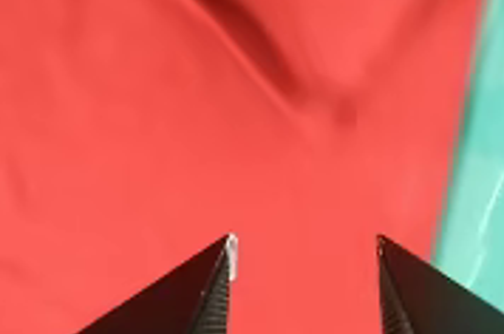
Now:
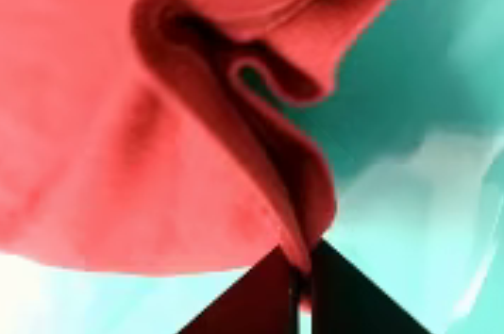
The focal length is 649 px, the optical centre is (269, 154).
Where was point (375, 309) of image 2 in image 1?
on the gripper
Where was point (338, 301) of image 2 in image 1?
on the gripper
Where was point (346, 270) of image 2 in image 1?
on the gripper
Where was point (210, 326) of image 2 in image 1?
on the gripper
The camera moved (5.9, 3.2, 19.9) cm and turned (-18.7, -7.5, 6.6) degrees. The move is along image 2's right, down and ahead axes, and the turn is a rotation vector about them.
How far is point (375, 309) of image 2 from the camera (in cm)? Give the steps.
Same point in image 1: it moves with the camera, so can't triangulate
Estimated depth ≈ 14.4 cm
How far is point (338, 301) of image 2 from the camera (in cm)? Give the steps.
Same point in image 1: it moves with the camera, so can't triangulate
Estimated depth ≈ 14.9 cm
